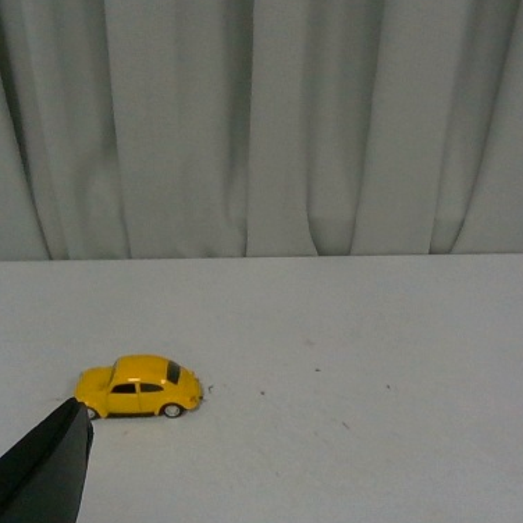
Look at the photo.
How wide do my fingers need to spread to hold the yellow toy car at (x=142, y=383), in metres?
I'd estimate 0.048 metres.
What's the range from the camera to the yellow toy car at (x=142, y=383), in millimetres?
Looks like 421 millimetres.
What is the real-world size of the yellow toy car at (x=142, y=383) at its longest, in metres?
Estimated 0.096 metres.
